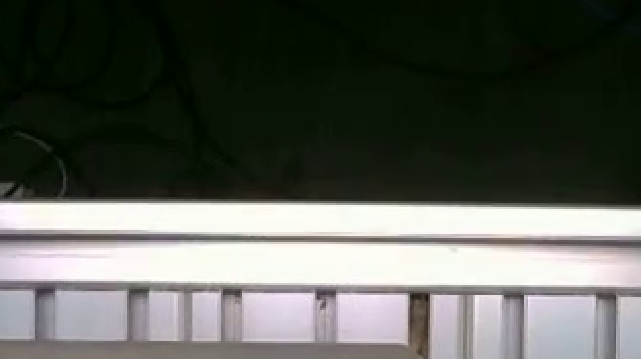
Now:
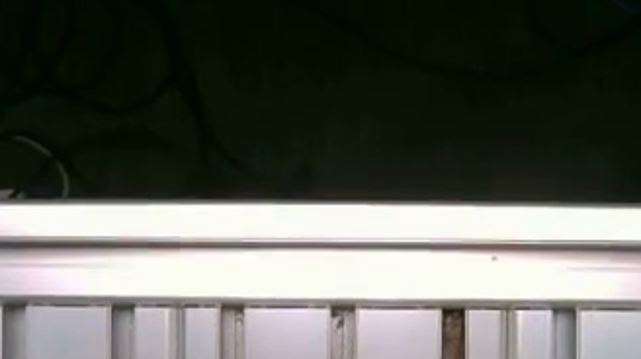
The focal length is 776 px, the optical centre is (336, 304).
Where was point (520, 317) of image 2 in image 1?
[476, 300]
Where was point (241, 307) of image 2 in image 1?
[239, 291]
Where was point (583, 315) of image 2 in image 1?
[529, 299]
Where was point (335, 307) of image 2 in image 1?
[319, 291]
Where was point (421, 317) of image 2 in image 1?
[392, 300]
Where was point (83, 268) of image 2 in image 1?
[103, 257]
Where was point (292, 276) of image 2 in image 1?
[282, 264]
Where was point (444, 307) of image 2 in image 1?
[412, 291]
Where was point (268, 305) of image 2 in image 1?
[262, 289]
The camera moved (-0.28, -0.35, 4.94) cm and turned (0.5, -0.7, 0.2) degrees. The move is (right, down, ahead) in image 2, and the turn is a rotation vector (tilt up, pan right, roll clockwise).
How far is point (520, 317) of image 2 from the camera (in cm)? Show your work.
Same point in image 1: (476, 300)
Lens distortion: small
Without the rotation = (476, 300) rotated by (-0.5, 0.7, -0.2) degrees = (486, 306)
Disparity in x = 486 − 520 = -34 px
Pixels from centre = 486 − 336 = 150 px
Depth = (focal length × move right − pixels from centre × move ahead) ÷ disparity = (776 × (-0.28) − 150 × 4.94) ÷ (-34) = (-217.28 − 741) ÷ (-34) = -958.28 ÷ (-34) = 28.2 cm
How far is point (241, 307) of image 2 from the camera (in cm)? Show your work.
Same point in image 1: (239, 291)
Lens distortion: small
Without the rotation = (239, 291) rotated by (-0.5, 0.7, -0.2) degrees = (249, 298)
Disparity in y = 298 − 307 = -9 px, too small to triangulate
Estimated depth ≈ 28.0 cm
